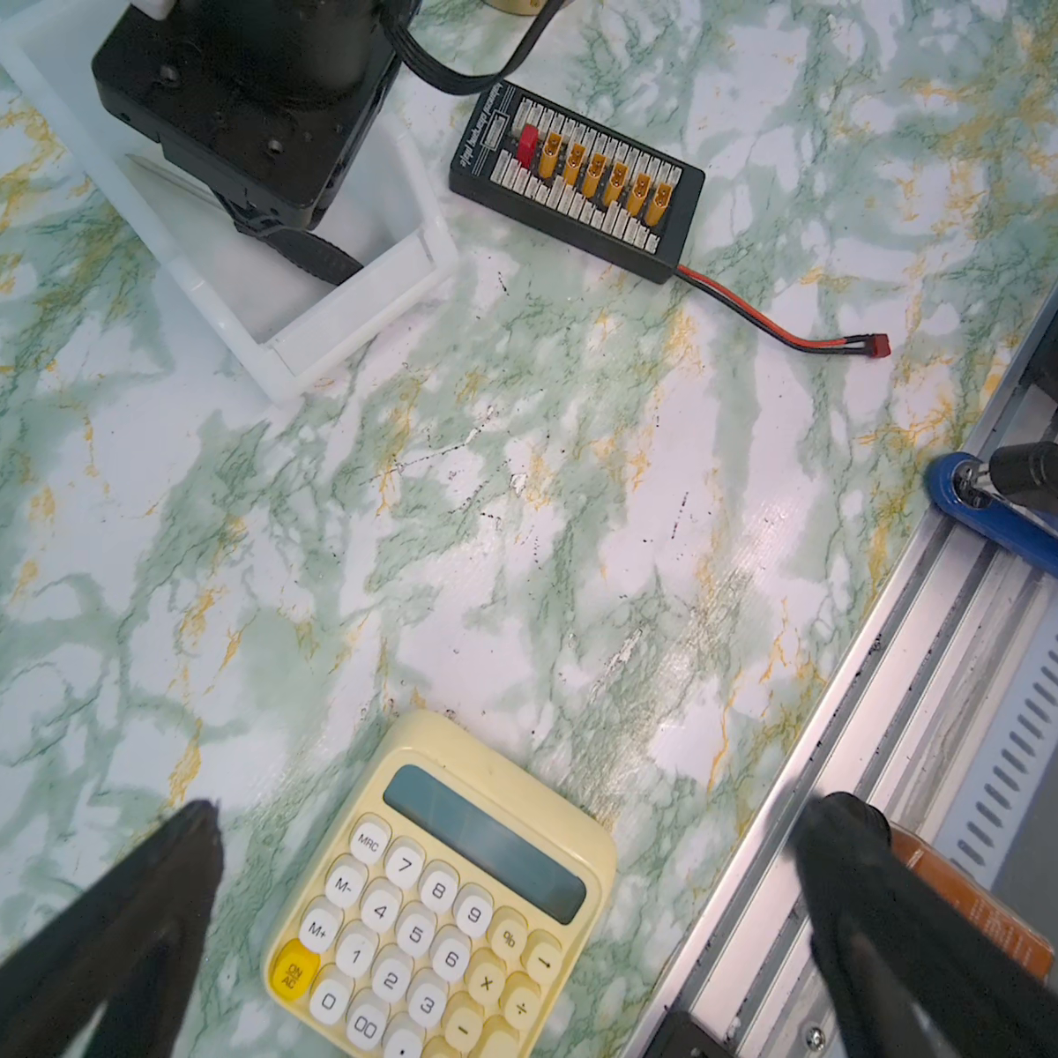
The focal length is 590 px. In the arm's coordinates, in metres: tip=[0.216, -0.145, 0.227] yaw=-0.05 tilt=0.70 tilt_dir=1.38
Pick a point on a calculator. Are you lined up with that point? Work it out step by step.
Calculator: pixel (443, 912)
Going straight down, the gripper lands at: (448, 697)
Gap right in the image ≈ -0.003 m
Gap up in the image ≈ -0.085 m
Image right, in the arm's axes = (cos(yaw), sin(yaw)) = (cos(-0.05), sin(-0.05)) = (0.999, -0.050)
Image up, in the arm's axes = (-sin(yaw), cos(yaw)) = (0.050, 0.999)
Move = gap right * image right + gap up * image up = -0.003 * (0.999, -0.050) + (-0.085) * (0.050, 0.999) = (-0.007, -0.085) m
Target = tip + move = (0.216, -0.145) + (-0.007, -0.085) = (0.209, -0.230) m
Length of the move = sqrt((-0.007)^2 + (-0.085)^2) = 0.085 m
Lined up (within 0.02 m)? 0.085 >= 0.02, so no
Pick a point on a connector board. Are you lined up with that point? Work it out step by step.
Connector board: pixel (542, 163)
Going straight down, the gripper lands at: (448, 697)
Gap right in the image ≈ 0.051 m
Gap up in the image ≈ 0.281 m
Image right, in the arm's axes = (cos(yaw), sin(yaw)) = (cos(-0.05), sin(-0.05)) = (0.999, -0.050)
Image up, in the arm's axes = (-sin(yaw), cos(yaw)) = (0.050, 0.999)
Move = gap right * image right + gap up * image up = 0.051 * (0.999, -0.050) + 0.281 * (0.050, 0.999) = (0.065, 0.278) m
Target = tip + move = (0.216, -0.145) + (0.065, 0.278) = (0.281, 0.133) m
Length of the move = sqrt(0.065^2 + 0.278^2) = 0.285 m
Lined up (within 0.02 m)? 0.285 >= 0.02, so no
